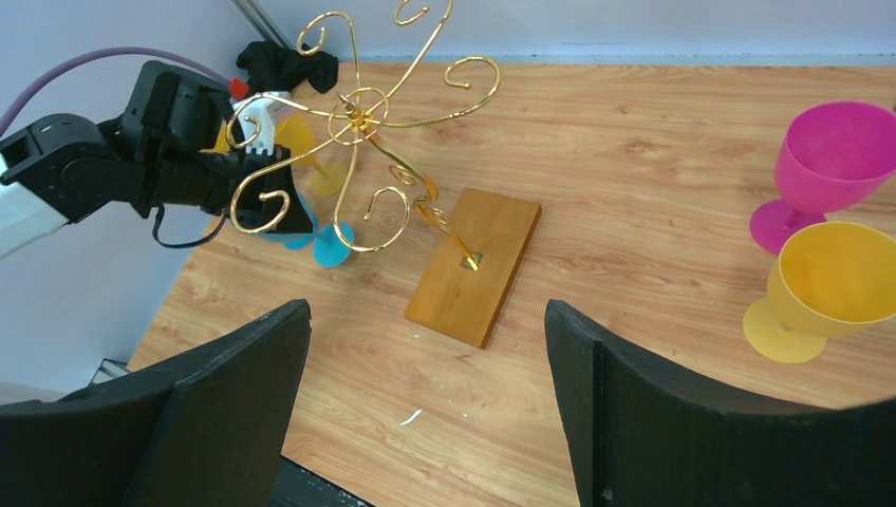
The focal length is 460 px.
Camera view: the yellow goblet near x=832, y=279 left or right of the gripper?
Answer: right
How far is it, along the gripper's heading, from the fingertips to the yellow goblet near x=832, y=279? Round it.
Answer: 6 inches
